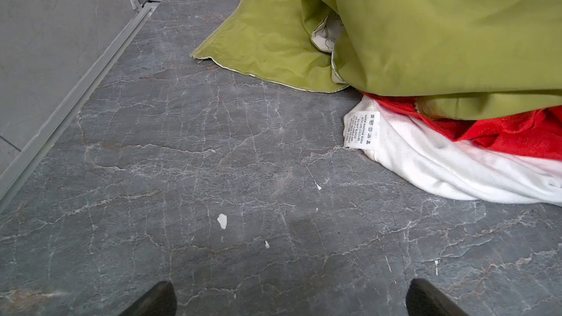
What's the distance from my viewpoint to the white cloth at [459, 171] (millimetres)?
Approximately 166 mm
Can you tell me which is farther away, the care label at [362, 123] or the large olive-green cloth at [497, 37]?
The care label
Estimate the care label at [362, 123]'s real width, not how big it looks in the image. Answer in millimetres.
Approximately 26 mm
